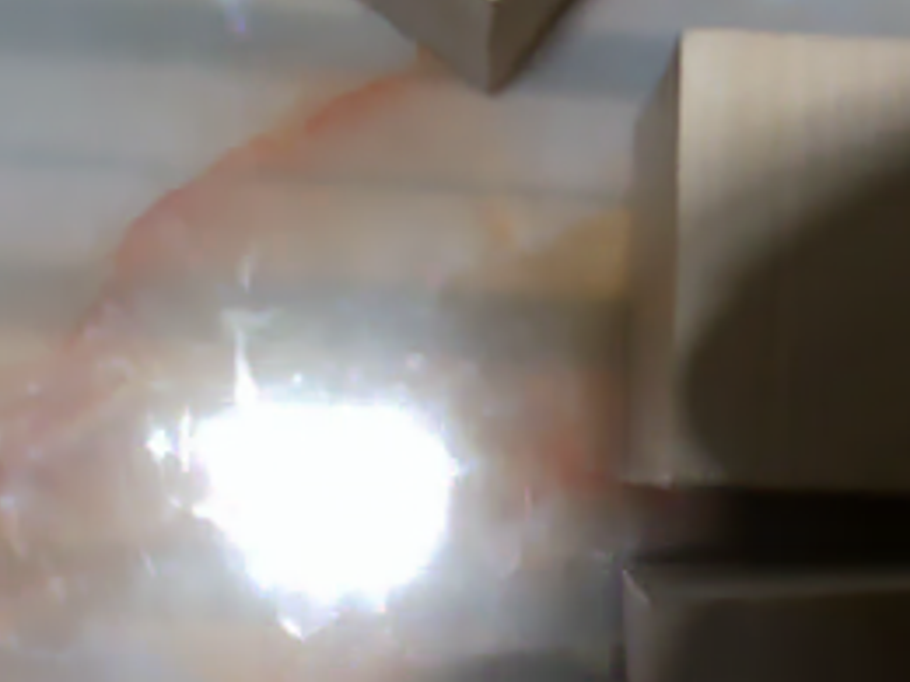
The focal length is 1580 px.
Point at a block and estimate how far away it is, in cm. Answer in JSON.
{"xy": [873, 173], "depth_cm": 21.2}
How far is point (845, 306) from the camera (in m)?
0.211
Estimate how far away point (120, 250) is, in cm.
26.2
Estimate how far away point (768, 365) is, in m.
0.210
